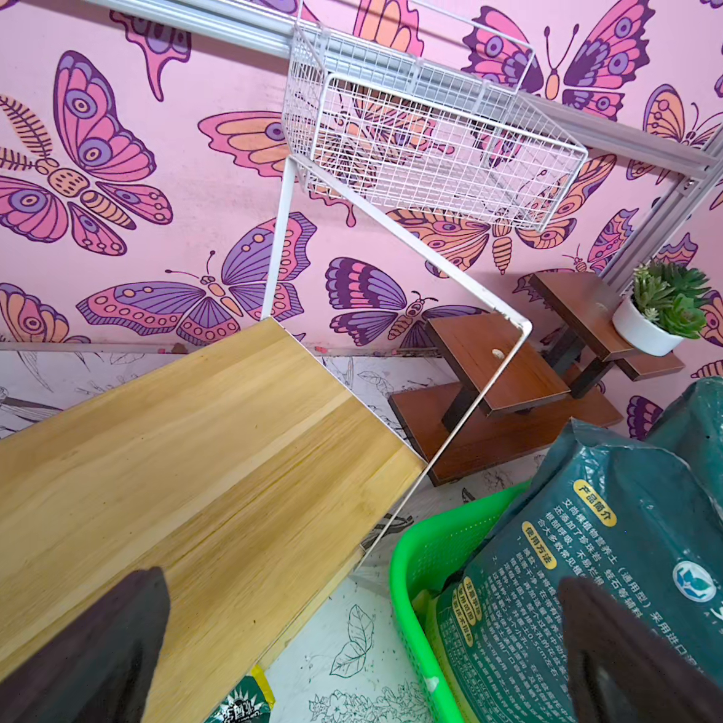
- the bag at x=661, y=518 sideways correction: Right: 17.1 cm
- the bag at x=661, y=518 forward offset from the gripper tips along the gripper's pointing direction: 11.0 cm
